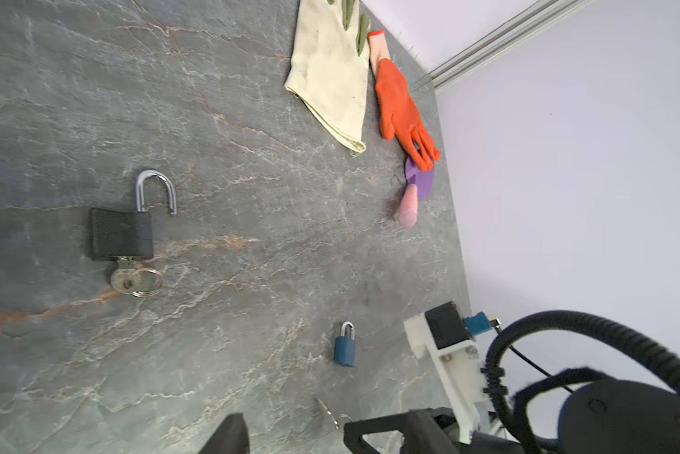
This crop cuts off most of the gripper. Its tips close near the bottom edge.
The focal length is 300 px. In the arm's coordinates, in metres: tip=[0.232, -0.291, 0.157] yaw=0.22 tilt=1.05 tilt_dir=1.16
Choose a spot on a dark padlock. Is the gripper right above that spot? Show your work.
Dark padlock: at (120, 231)
Spot straight below the gripper: (152, 399)
Gap right in the picture: about -0.037 m
Gap up in the picture: about 0.091 m
Picture right, in the arm's axes = (cos(yaw), sin(yaw)) = (cos(0.22), sin(0.22)) = (0.976, 0.218)
Picture up, in the arm's axes = (-sin(yaw), cos(yaw)) = (-0.218, 0.976)
Move = gap right * picture right + gap up * picture up = -0.037 * (0.976, 0.218) + 0.091 * (-0.218, 0.976) = (-0.056, 0.081) m
Goal = tip + move = (0.232, -0.291) + (-0.056, 0.081) = (0.176, -0.210) m
Distance to move = sqrt((-0.056)^2 + 0.081^2) = 0.098 m
Lined up (within 0.02 m)? 0.098 >= 0.02, so no
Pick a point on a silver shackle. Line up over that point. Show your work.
Silver shackle: at (150, 173)
Spot straight below the gripper: (152, 399)
Gap right in the picture: about -0.026 m
Gap up in the picture: about 0.136 m
Picture right, in the arm's axes = (cos(yaw), sin(yaw)) = (cos(0.22), sin(0.22)) = (0.976, 0.218)
Picture up, in the arm's axes = (-sin(yaw), cos(yaw)) = (-0.218, 0.976)
Move = gap right * picture right + gap up * picture up = -0.026 * (0.976, 0.218) + 0.136 * (-0.218, 0.976) = (-0.055, 0.127) m
Goal = tip + move = (0.232, -0.291) + (-0.055, 0.127) = (0.177, -0.164) m
Distance to move = sqrt((-0.055)^2 + 0.127^2) = 0.138 m
Already lined up (within 0.02 m)? 0.138 >= 0.02, so no
